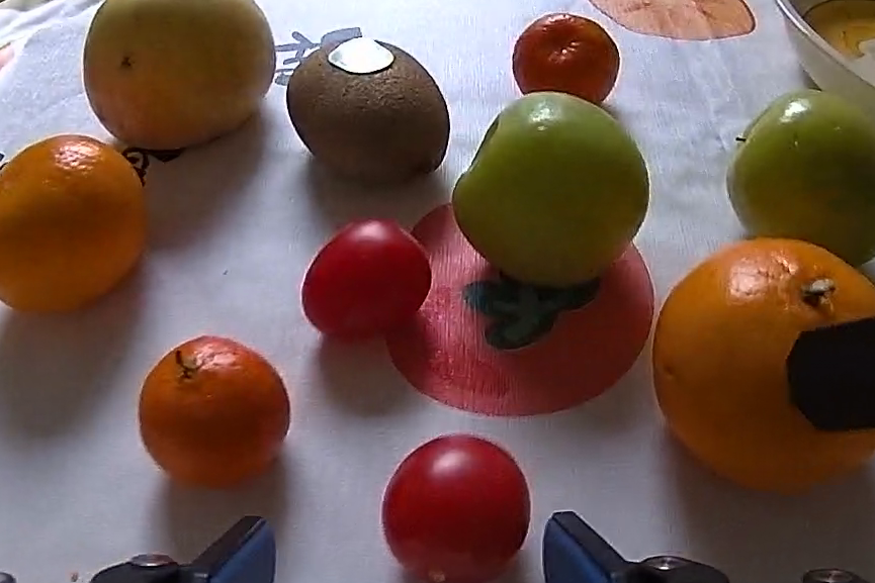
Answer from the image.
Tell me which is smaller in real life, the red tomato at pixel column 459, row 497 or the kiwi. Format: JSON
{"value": "red tomato"}
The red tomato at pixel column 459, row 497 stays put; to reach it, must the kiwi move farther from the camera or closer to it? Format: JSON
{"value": "closer"}
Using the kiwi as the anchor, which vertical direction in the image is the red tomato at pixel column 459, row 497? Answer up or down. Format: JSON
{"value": "down"}
